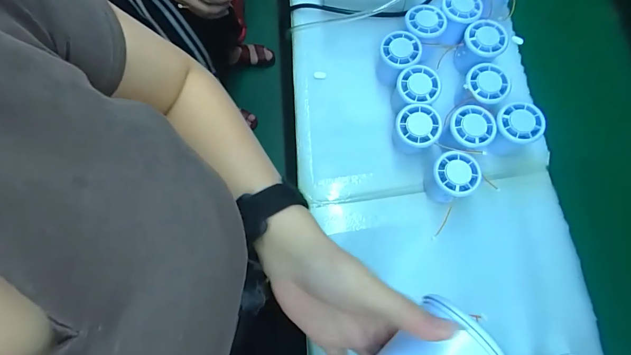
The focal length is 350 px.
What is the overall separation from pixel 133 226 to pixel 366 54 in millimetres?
437

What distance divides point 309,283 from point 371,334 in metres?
0.06

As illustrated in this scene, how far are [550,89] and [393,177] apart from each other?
177.9 cm

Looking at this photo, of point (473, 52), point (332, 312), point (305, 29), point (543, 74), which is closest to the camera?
point (332, 312)

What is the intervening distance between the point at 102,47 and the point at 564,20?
1.87 metres

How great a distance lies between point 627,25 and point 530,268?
1468 mm

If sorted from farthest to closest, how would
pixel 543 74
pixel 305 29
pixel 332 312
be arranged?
pixel 543 74
pixel 305 29
pixel 332 312

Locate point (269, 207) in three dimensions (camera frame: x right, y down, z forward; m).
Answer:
(-0.031, 0.020, 0.235)

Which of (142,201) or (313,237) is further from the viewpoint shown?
(313,237)

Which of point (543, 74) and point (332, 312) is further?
point (543, 74)

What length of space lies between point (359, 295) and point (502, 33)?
444 millimetres

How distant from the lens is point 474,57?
1.575ft

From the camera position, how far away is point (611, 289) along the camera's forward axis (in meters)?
1.00

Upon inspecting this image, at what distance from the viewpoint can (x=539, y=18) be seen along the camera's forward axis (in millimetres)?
1525

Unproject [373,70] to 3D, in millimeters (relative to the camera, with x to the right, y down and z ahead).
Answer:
(85, -155, 506)

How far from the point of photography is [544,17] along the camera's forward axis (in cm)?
151.8

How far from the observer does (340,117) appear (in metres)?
0.50

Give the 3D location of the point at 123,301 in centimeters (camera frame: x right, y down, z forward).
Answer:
(-7.8, 5.0, 14.2)

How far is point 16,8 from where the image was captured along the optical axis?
0.13m

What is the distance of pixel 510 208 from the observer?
44.3cm

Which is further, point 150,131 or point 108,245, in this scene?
point 150,131

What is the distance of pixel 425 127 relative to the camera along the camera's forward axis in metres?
0.44

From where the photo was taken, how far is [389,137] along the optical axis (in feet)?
1.60
